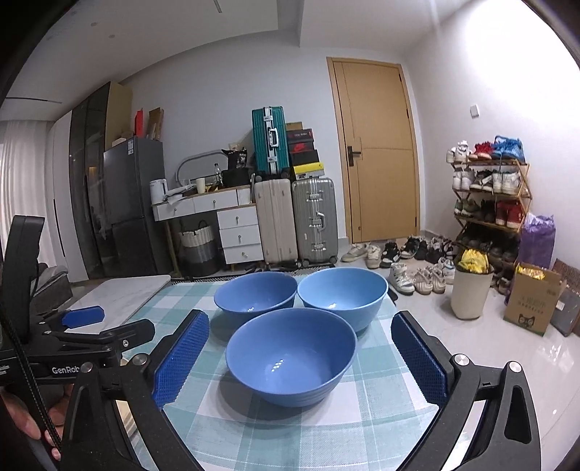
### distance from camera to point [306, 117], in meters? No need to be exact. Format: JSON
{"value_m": 2.00}

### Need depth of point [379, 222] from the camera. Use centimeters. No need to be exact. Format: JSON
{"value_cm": 238}

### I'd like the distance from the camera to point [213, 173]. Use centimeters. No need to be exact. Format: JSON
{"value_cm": 207}

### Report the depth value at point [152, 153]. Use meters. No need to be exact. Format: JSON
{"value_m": 1.75}

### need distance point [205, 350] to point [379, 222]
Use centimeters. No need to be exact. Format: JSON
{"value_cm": 233}

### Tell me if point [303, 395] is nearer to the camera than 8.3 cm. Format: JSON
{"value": false}

